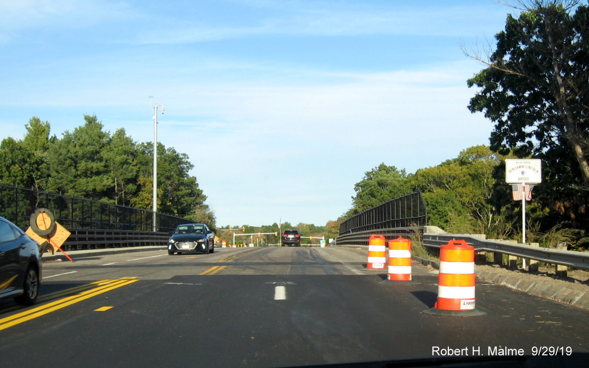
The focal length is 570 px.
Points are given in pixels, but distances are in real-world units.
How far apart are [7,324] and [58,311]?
1.10 meters

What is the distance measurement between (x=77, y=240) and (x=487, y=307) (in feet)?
74.5

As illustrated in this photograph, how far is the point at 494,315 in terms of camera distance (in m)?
8.21

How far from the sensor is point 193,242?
86.5 feet

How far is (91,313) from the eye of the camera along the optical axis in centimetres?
857

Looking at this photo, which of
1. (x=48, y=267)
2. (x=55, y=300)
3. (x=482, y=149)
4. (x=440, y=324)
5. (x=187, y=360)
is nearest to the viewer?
(x=187, y=360)

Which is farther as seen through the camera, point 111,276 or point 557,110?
point 557,110

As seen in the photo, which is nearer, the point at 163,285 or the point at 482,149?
the point at 163,285

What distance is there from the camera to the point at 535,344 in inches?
248

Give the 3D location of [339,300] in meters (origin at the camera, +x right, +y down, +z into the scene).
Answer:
(0.78, 2.02, 9.84)

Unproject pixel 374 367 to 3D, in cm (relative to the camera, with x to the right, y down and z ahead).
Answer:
(76, 176, 544)

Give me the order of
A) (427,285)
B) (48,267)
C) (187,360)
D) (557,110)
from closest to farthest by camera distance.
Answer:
(187,360), (427,285), (48,267), (557,110)

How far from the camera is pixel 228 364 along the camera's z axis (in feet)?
18.3

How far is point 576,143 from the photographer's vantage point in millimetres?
21953

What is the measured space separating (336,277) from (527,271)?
4387mm

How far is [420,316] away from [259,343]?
9.09 feet

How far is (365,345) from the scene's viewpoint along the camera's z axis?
20.7 ft

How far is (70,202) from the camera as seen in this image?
27.9 metres

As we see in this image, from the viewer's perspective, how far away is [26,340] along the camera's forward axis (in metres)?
6.74

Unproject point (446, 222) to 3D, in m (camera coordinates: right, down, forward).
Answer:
(10.85, 2.77, 40.59)

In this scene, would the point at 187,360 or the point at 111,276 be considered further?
the point at 111,276

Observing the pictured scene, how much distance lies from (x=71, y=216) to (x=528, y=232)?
20.7 meters

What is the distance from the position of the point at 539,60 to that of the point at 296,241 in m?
38.5
